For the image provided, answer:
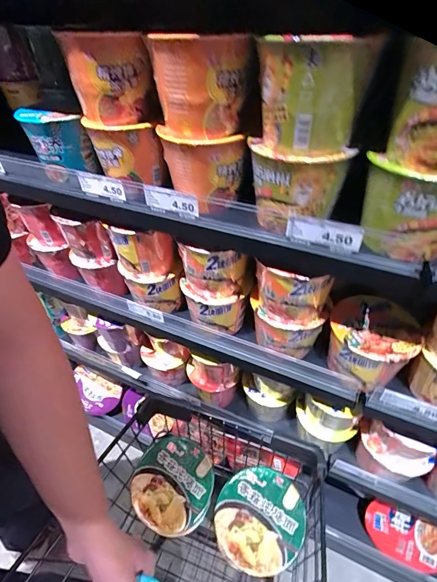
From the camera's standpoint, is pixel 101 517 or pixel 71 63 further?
pixel 71 63

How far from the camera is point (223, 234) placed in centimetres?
46.5

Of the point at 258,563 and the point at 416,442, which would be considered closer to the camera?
the point at 258,563

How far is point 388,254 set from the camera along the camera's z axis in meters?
0.39

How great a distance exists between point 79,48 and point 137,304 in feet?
1.43

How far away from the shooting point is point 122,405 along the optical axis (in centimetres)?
107.4

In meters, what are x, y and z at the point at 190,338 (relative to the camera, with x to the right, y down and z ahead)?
(-0.058, 0.097, 0.672)

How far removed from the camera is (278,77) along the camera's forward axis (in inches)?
12.84

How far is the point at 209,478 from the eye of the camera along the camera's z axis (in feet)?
1.74

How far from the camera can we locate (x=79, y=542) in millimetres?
373

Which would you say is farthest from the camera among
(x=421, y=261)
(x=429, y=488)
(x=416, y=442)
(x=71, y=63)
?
(x=429, y=488)

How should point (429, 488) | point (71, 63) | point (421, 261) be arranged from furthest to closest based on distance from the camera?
1. point (429, 488)
2. point (71, 63)
3. point (421, 261)

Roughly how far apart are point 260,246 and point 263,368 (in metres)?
0.27

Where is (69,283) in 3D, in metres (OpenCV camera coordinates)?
(-0.340, -0.017, 0.747)

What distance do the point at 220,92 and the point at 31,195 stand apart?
40.7 cm

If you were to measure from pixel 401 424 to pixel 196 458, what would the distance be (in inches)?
13.76

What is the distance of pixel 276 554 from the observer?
460mm

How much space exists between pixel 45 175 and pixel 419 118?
562 millimetres

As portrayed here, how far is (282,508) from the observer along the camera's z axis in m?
0.49

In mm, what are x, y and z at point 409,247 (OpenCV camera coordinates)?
(216, -49, 370)

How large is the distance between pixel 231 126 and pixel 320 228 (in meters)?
0.18

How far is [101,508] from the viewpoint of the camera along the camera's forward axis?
14.74 inches

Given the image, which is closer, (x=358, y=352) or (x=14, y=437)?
(x=14, y=437)
